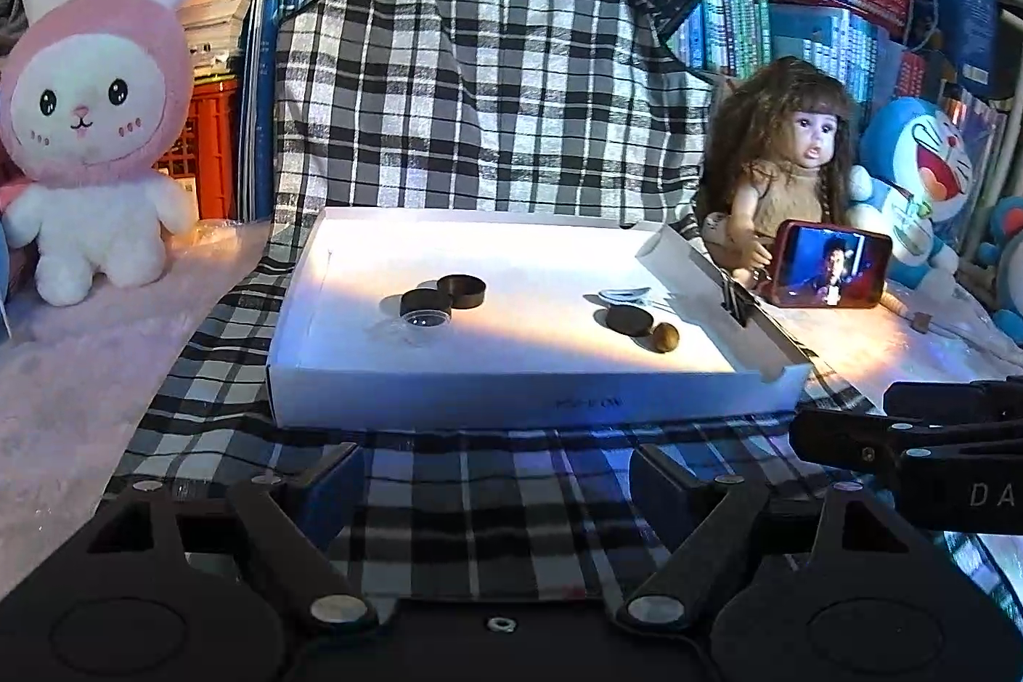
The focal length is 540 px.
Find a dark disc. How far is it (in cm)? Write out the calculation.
Pixel: (626, 320)
Opposite edges: (606, 314), (652, 326)
Span in the image = sqrt((652 - 606)**2 + (326 - 314)**2) = 48 px
Actual span ~ 3.3 cm
Distance = focal length * actual span / span in the image = 540 * 3.3 / 48 = 37.1 cm
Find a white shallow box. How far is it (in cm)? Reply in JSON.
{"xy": [534, 356], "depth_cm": 32.6}
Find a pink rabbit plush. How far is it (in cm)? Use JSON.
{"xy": [98, 81], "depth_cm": 26.5}
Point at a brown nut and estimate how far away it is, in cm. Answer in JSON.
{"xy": [667, 337], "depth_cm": 34.0}
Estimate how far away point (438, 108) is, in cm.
42.6
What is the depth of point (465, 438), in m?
0.255
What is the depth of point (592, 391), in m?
0.261
